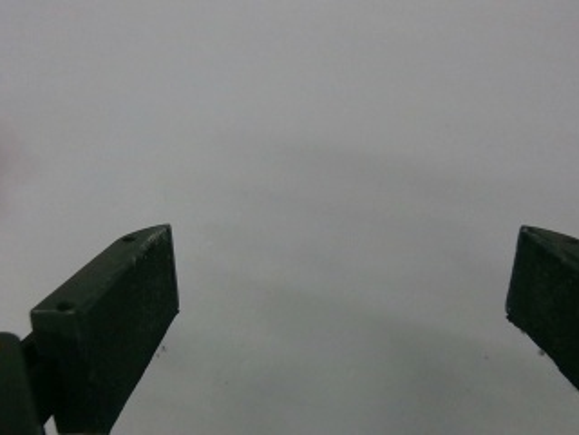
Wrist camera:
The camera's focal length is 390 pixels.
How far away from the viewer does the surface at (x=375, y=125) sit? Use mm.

About 175 millimetres from the camera.

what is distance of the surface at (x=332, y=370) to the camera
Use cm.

Close to 11.6 centimetres.

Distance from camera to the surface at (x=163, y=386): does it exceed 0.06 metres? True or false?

true

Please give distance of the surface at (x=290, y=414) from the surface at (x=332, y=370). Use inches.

I'd say 0.7 inches.

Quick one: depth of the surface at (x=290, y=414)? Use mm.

About 110 millimetres from the camera.

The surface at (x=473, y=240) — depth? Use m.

About 0.141 metres.

